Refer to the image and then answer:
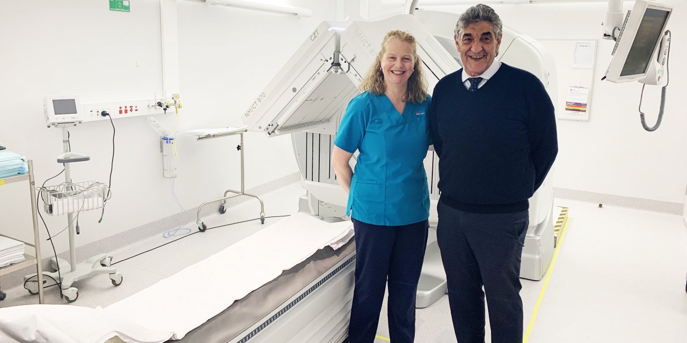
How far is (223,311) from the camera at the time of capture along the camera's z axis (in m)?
1.70

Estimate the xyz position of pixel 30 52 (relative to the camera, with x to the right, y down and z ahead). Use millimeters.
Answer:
(-1887, -718, 3115)

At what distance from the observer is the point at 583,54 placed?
5.06m

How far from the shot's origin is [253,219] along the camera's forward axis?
4551 mm

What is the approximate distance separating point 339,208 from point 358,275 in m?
1.40

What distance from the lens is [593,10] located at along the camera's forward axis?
4.98 metres

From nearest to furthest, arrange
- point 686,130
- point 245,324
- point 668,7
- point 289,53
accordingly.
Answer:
point 245,324 < point 668,7 < point 686,130 < point 289,53

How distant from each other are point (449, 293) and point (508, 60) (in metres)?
1.58

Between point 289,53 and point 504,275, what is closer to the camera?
point 504,275

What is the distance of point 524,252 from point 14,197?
3211mm

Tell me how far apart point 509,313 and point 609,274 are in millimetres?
1896

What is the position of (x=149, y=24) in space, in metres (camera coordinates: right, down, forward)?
(-1.45, -1.10, 3.85)

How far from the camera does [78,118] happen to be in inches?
125

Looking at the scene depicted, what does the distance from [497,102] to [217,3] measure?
3.16 metres

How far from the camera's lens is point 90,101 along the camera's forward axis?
3.49 metres

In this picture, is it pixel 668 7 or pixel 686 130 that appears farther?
pixel 686 130

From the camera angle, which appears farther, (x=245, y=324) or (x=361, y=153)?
(x=361, y=153)

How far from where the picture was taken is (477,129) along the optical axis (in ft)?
6.18

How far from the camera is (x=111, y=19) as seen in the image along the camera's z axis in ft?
11.7

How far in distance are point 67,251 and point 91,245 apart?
180mm

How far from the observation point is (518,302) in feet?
6.72

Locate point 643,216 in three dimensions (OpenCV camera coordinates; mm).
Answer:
(2802, 421, 4820)

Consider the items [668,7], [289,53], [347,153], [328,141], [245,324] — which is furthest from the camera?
[289,53]
